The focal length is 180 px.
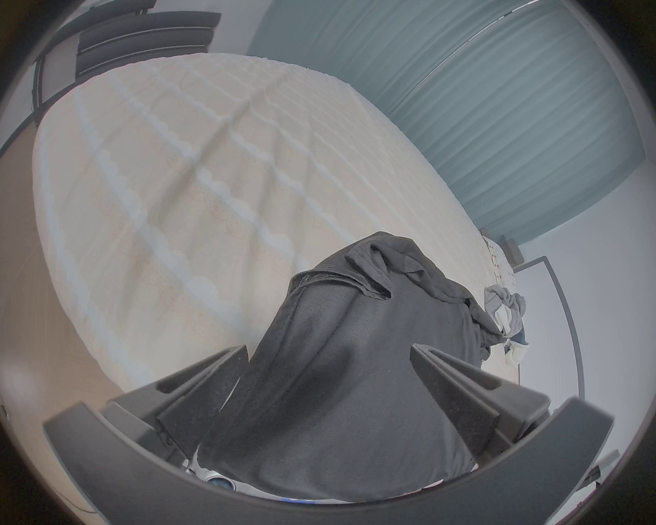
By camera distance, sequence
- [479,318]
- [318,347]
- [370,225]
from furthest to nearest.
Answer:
[479,318] → [370,225] → [318,347]

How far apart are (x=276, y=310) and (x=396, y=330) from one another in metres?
0.14

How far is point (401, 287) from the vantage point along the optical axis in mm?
229

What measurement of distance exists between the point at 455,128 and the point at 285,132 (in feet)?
4.93

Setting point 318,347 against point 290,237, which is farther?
point 290,237

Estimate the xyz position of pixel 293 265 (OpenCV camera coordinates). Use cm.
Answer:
(-3.2, 0.3, 16.3)

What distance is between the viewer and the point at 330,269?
6.49 inches

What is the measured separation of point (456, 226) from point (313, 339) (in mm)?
759

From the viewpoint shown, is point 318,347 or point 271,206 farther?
point 271,206

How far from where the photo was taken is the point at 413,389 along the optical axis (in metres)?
0.18

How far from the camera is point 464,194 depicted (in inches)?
49.06

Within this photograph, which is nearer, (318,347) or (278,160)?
(318,347)

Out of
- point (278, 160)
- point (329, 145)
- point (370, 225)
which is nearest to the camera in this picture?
point (278, 160)

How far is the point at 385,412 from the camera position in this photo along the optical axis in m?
0.14

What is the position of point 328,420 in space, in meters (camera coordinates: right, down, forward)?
(0.001, 0.129, 0.115)

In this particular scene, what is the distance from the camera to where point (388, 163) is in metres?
0.43

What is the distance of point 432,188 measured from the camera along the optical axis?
623mm

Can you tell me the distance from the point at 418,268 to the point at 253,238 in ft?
0.71

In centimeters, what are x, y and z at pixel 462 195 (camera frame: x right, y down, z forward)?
(117.7, -58.0, 125.6)

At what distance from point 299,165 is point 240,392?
253 mm

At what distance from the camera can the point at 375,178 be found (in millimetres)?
334

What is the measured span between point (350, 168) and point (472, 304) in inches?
16.05

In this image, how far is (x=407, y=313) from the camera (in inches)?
8.52
